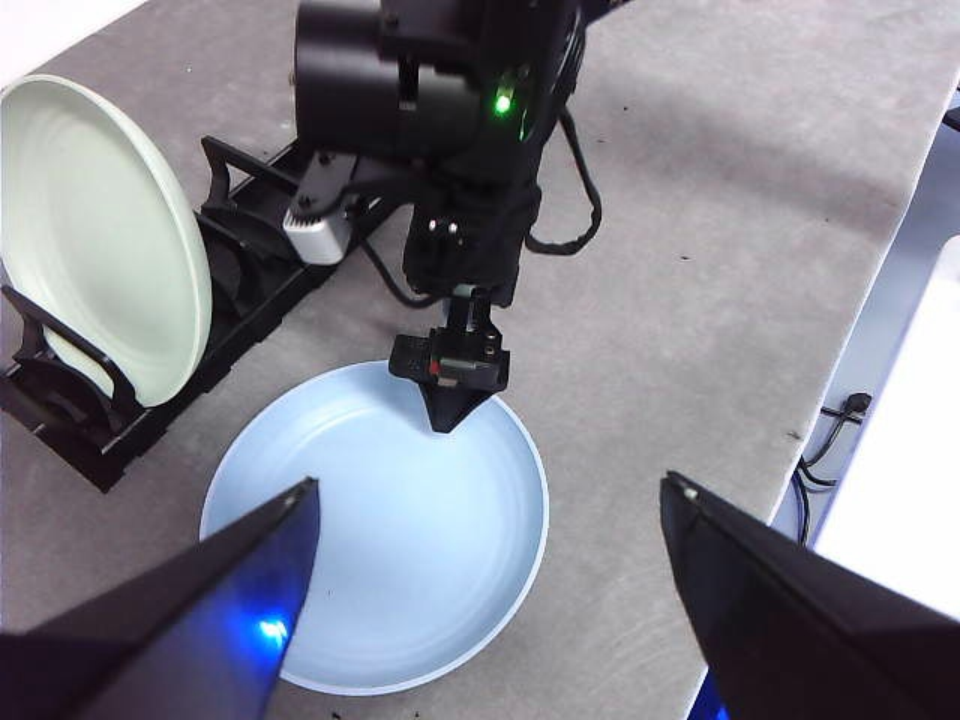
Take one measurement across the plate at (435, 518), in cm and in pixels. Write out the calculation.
Actual size ≈ 19.7 cm
Edges: (305, 382), (466, 660)
Size in pixels = sqrt((466 - 305)^2 + (660 - 382)^2) = 321 px
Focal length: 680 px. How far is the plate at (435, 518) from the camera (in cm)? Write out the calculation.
Distance from the camera = focal length * actual size / size in pixels = 680 * 19.7 / 321 = 41.7 cm
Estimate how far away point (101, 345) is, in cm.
45.7
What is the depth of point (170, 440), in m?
0.452
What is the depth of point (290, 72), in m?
0.671
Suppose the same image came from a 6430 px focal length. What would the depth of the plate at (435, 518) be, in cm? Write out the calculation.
Distance from the camera = focal length * actual size / size in pixels = 6430 * 19.7 / 321 = 394.6 cm
